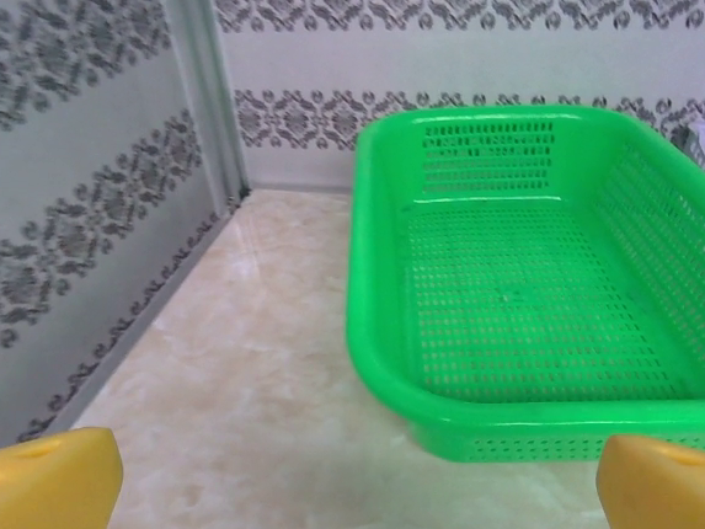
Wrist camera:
- I'd like the distance from the camera to the point at (x=257, y=209). In metres, please. Format: JSON
- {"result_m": 0.561}
- camera to the point at (x=94, y=338) distance pls
In metres, please. Format: JSON
- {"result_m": 0.438}
- is the point at (x=324, y=399) behind the point at (x=422, y=80) depth-wise
Format: JSON
- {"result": false}
- I want to know how far the point at (x=473, y=258) is from the camera. In metres, please. Format: JSON
- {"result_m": 0.452}
- How long would a straight line from the point at (x=78, y=345) to the point at (x=257, y=209) be (metres)? Format: JSON
- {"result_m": 0.235}
